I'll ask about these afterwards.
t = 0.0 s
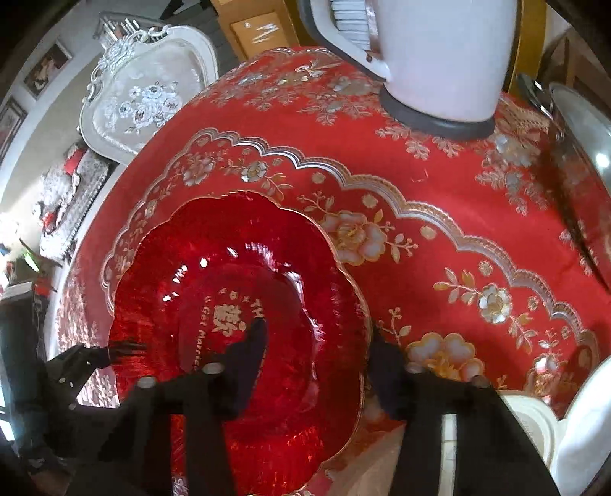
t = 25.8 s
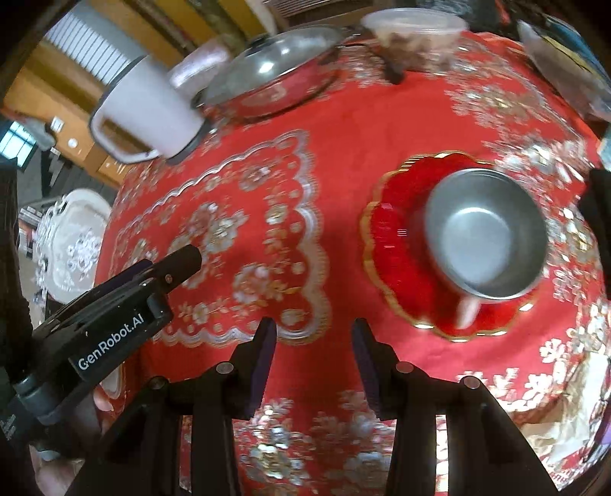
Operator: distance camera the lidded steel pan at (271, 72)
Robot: Around 0.352 meters.
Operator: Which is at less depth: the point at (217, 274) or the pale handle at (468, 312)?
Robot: The pale handle at (468, 312).
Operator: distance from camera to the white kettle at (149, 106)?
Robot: Around 0.280 meters.
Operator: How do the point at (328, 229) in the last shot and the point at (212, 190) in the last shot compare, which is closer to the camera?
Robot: The point at (328, 229) in the last shot.
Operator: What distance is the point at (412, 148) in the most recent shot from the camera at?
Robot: Around 0.219 meters.
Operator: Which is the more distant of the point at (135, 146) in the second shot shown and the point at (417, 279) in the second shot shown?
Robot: The point at (135, 146) in the second shot shown.
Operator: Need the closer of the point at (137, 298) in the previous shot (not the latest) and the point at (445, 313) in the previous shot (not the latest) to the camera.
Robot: The point at (445, 313) in the previous shot (not the latest).
